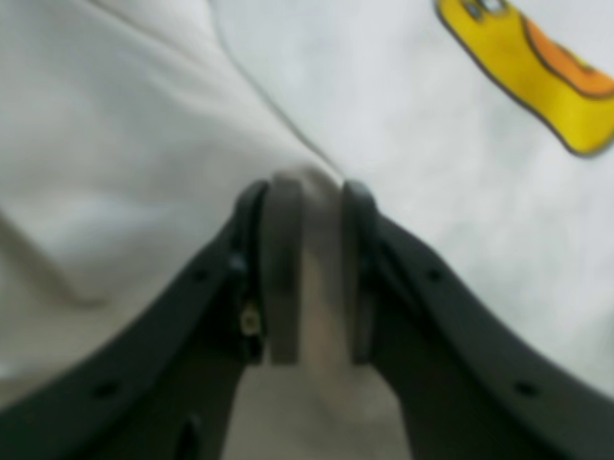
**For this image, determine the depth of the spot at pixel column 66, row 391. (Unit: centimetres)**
approximately 5.8 centimetres

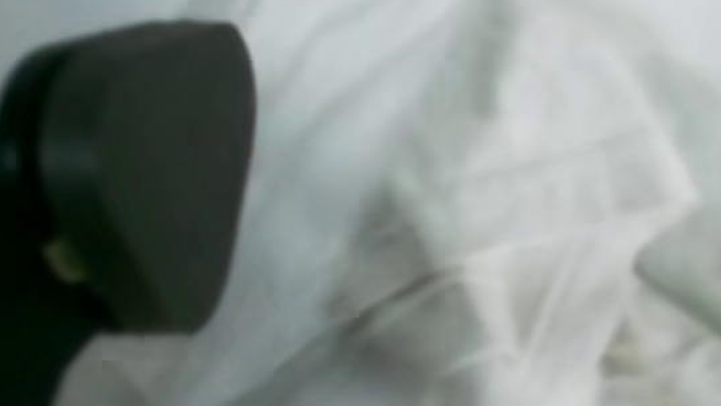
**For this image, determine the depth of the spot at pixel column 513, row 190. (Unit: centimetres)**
approximately 26.6 centimetres

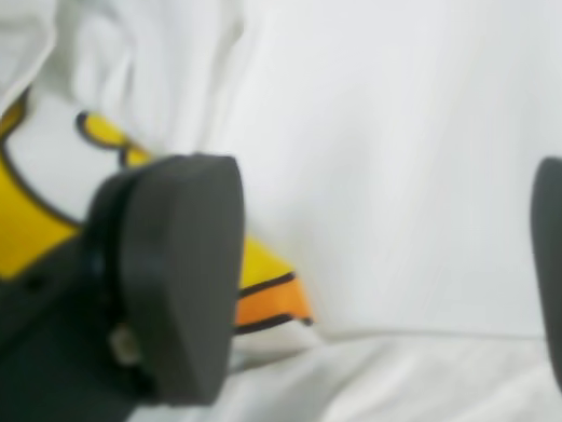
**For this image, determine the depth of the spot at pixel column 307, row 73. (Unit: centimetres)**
approximately 28.9 centimetres

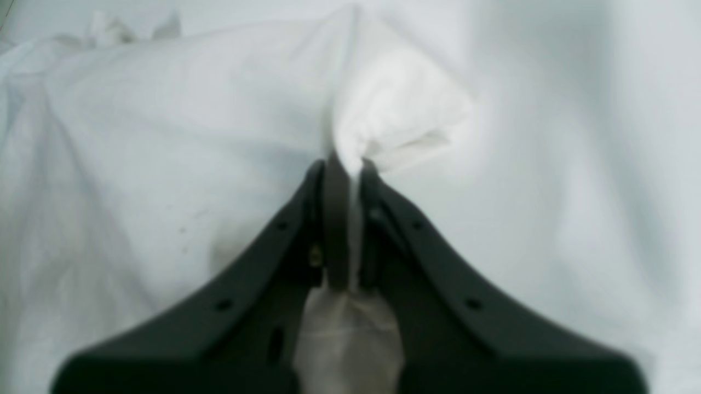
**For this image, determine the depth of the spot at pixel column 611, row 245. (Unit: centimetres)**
approximately 9.7 centimetres

